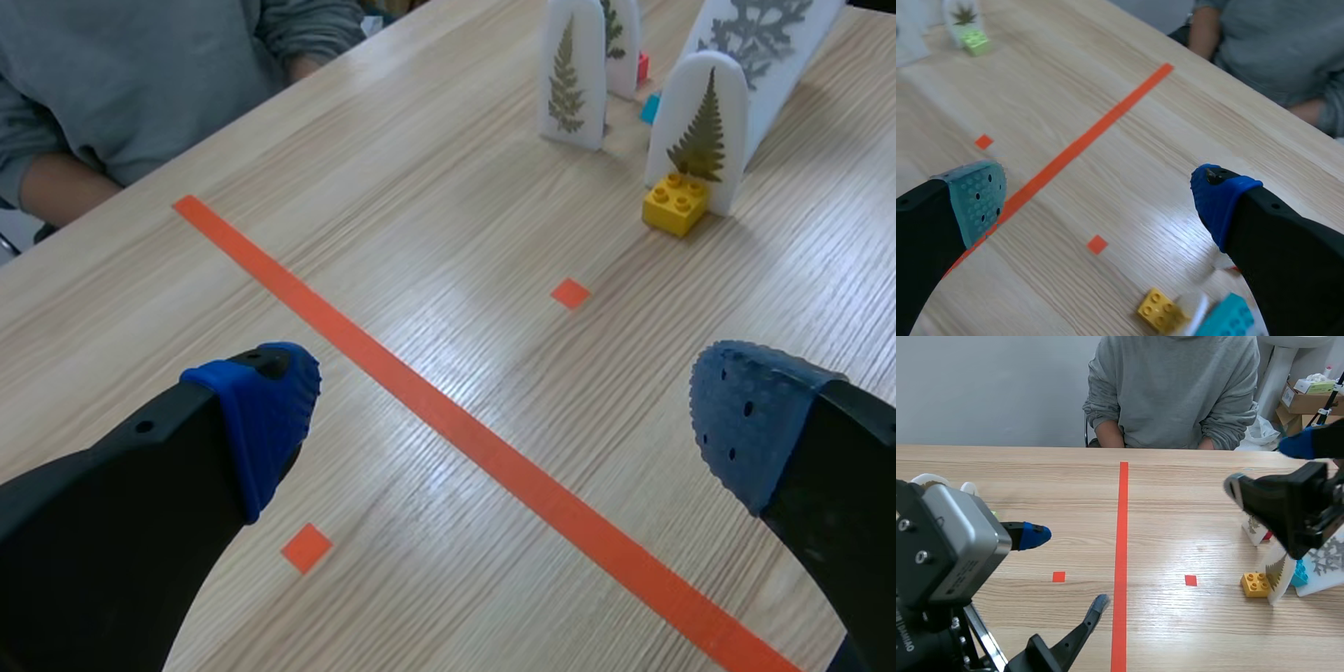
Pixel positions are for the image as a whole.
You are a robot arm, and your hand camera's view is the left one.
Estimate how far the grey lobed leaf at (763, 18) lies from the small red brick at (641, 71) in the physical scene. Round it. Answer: ~12 cm
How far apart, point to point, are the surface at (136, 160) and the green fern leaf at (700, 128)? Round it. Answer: ~64 cm
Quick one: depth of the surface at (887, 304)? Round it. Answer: ~33 cm
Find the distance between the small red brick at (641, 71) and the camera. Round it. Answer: ~49 cm
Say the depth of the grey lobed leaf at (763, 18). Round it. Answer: ~38 cm
